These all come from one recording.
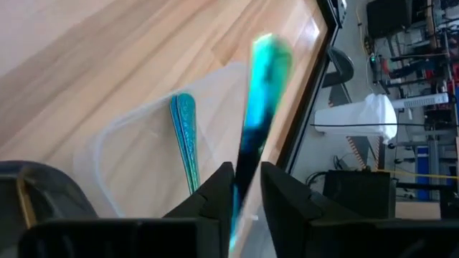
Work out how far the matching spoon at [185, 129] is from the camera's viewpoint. It's about 21 cm away.
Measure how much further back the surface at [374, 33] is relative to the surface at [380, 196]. 182 cm more distance.
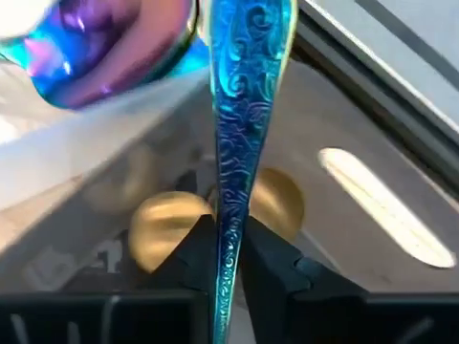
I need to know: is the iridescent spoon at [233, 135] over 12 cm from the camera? no
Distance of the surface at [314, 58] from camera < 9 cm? no
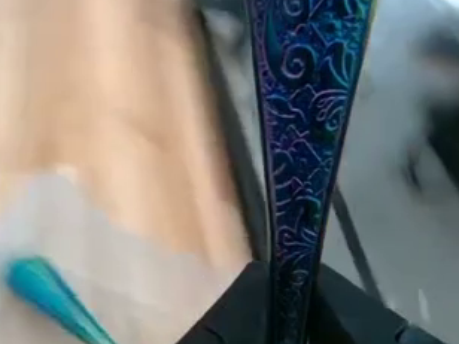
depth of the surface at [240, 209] Somewhere near 42 cm.
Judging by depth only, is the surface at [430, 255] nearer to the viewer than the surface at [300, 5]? no
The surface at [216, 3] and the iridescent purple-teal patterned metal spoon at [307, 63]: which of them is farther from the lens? The surface at [216, 3] is farther.
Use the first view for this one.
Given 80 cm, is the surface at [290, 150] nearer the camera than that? yes
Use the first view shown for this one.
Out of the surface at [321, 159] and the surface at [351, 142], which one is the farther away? The more distant is the surface at [351, 142].
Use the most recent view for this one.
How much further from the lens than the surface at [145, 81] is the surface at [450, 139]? The surface at [450, 139] is farther by 175 cm.
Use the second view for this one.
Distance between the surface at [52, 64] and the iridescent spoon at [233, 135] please The distance is about 8 cm.
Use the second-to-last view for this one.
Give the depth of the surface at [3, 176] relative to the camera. Approximately 14 cm.
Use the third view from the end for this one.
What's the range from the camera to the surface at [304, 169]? 205 cm or so.
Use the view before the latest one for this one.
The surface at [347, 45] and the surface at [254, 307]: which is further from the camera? The surface at [347, 45] is more distant.
